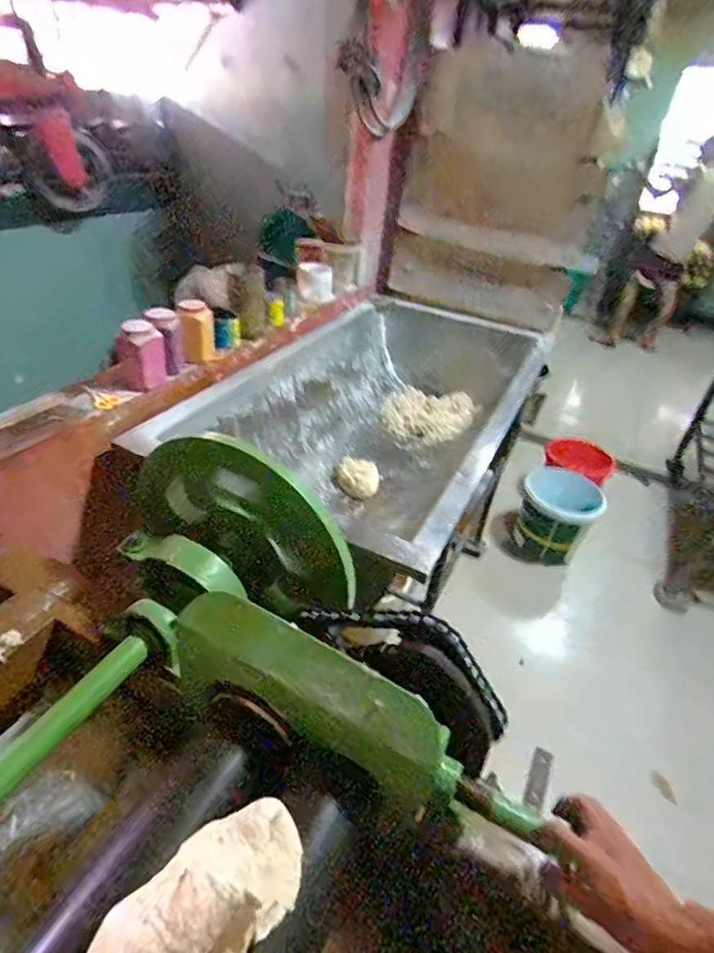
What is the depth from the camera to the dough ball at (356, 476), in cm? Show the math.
Edges: (332, 478), (381, 478)
True size parallel to the image plane ≈ 15.7 cm
Apparent size = 381 − 332 = 49 px
Focal length ≈ 520 px
Distance from the camera = focal length × true size ÷ apparent size = 520 × 15.7 ÷ 49 = 166.6 cm
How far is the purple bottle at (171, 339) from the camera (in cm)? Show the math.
Edges: (154, 307), (182, 370)
True size parallel to the image plane ≈ 16.4 cm
Apparent size = √((182 − 154)² + (370 − 307)²) = 69 px
Distance from the camera = focal length × true size ÷ apparent size = 520 × 16.4 ÷ 69 = 123.6 cm
